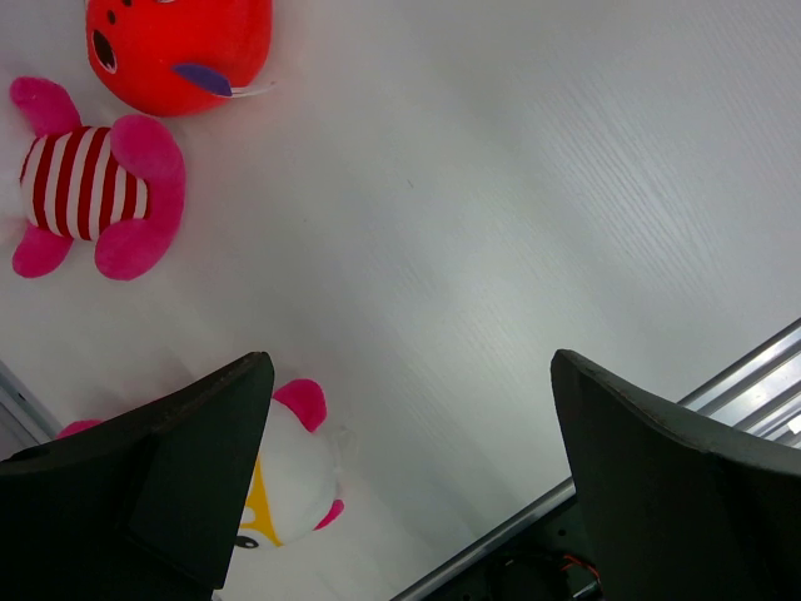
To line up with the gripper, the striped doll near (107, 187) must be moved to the right in this image.
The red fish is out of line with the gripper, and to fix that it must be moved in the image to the right.
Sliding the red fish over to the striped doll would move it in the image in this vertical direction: down.
